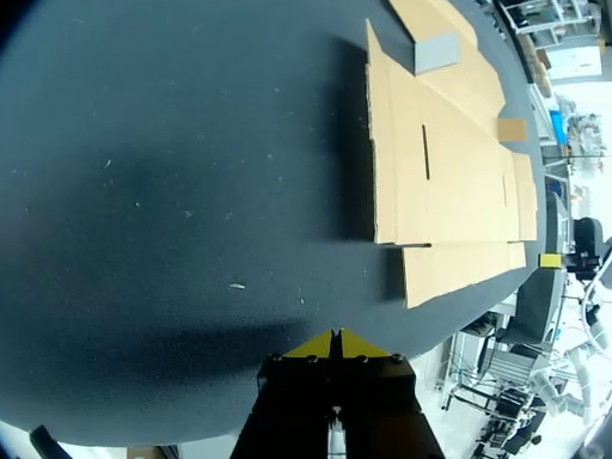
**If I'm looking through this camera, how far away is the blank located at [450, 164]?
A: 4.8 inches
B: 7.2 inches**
B: 7.2 inches

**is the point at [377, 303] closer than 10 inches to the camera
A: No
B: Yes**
B: Yes

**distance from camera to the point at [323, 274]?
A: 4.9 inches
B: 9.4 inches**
A: 4.9 inches

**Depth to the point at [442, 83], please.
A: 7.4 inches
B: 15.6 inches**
A: 7.4 inches

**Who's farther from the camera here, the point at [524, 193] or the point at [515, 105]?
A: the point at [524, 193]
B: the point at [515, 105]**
B: the point at [515, 105]

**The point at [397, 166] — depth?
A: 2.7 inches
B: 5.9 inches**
B: 5.9 inches

